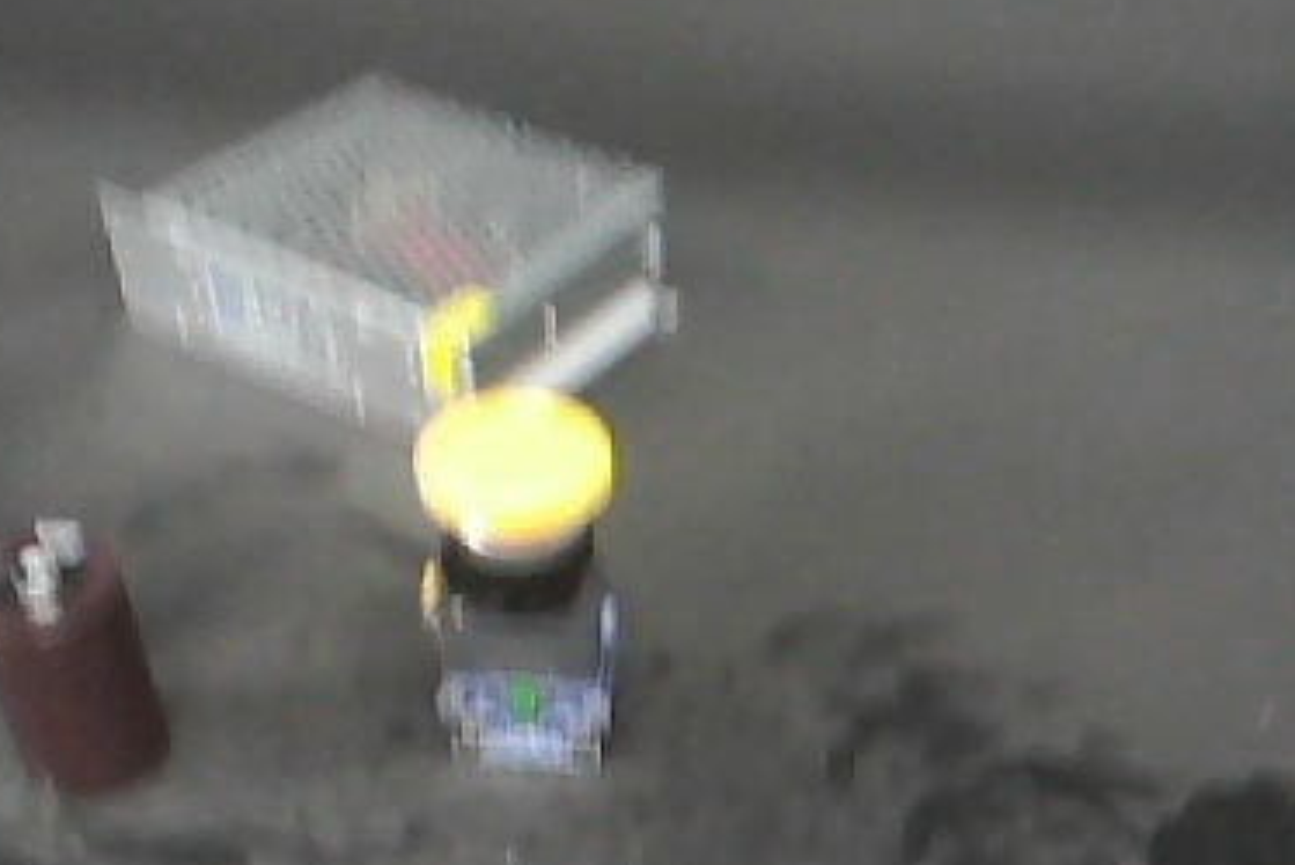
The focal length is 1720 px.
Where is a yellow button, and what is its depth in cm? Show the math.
Location: (515, 460)
Endpoints: (414, 472), (612, 472)
Size in pixels = 612 - 414 = 198 px
Physical size ≈ 3.8 cm
Distance from the camera = focal length * physical size / size in pixels = 1720 * 3.8 / 198 = 33.0 cm
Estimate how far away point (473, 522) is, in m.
0.334
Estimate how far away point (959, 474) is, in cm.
46.8
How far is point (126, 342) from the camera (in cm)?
49.4
